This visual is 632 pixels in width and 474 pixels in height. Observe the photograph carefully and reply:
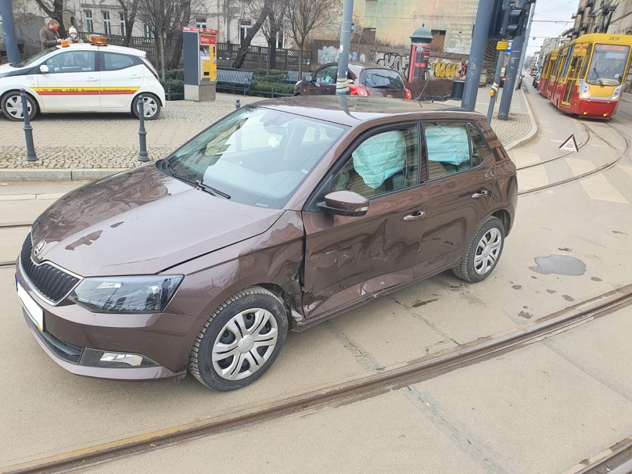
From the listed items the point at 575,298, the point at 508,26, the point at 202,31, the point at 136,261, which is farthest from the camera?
the point at 202,31

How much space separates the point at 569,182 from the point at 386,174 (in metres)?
7.51

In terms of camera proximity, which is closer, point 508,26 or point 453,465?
point 453,465

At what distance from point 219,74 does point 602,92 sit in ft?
50.8

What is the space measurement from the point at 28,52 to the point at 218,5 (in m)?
12.6

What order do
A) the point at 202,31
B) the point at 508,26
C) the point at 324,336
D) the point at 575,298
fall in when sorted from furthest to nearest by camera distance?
the point at 202,31 → the point at 508,26 → the point at 575,298 → the point at 324,336

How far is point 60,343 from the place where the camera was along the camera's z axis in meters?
2.79

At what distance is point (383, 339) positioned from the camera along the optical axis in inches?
153

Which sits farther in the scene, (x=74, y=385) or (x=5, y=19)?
(x=5, y=19)

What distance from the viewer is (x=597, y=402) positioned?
3352 mm

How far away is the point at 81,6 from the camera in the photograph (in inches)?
1248

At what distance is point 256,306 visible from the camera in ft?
9.87

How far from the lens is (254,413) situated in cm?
299

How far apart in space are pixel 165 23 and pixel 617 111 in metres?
23.5

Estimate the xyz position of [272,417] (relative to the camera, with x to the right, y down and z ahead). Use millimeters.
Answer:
(-264, 1094, 2977)

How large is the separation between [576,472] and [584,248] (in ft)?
13.7

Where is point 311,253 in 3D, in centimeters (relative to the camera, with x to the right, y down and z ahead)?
(-3, 11, 324)

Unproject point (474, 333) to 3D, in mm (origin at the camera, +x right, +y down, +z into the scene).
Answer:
(1323, 807, 4105)

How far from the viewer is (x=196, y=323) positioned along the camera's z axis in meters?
2.75

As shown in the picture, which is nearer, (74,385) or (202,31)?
(74,385)

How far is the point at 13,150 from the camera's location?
8.44 m

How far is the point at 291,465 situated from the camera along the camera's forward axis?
8.66 ft

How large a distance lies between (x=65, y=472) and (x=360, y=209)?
86.2 inches
